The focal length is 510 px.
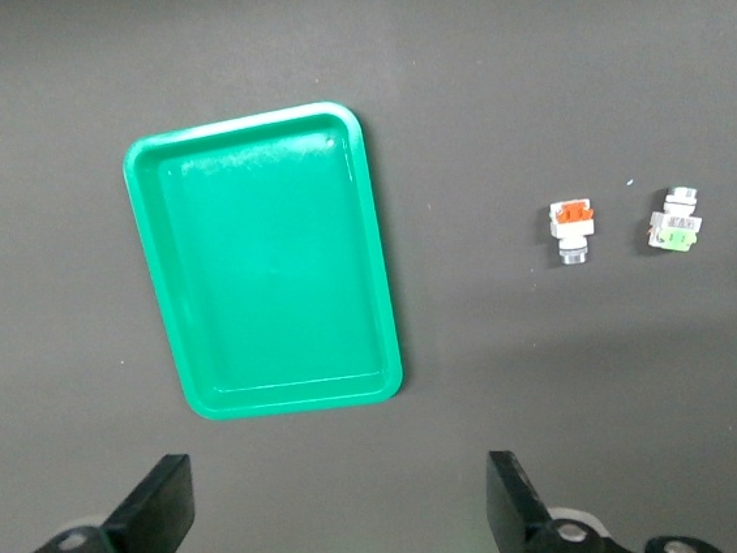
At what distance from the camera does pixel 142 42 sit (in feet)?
1.79

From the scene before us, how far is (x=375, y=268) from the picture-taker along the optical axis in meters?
0.54

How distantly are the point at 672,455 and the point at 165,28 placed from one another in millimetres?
741

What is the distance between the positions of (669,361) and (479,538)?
317 mm

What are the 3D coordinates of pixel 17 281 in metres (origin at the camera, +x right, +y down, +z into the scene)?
(-0.433, 0.006, 0.622)

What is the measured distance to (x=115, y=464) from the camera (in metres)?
0.67

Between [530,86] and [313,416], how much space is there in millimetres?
443

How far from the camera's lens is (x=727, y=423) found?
1.841 ft

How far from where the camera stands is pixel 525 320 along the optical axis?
56.2 cm

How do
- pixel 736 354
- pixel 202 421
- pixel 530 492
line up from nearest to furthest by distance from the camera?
pixel 530 492 < pixel 736 354 < pixel 202 421

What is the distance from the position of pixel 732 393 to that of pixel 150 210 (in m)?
0.68

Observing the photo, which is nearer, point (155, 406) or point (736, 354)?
point (736, 354)

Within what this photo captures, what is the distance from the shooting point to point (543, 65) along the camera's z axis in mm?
506

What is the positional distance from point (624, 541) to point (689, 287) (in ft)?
1.07

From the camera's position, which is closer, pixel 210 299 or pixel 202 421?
pixel 210 299

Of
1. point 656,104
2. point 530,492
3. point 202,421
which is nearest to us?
point 530,492

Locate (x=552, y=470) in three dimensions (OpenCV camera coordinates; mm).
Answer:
(222, 234, 597)

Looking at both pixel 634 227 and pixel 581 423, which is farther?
pixel 581 423

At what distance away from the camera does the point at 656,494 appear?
589 mm

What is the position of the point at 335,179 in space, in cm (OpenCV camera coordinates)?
(-3.5, -10.5, 55.2)

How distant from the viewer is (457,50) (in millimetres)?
513

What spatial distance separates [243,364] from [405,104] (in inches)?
13.84

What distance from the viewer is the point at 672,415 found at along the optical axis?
0.57 m
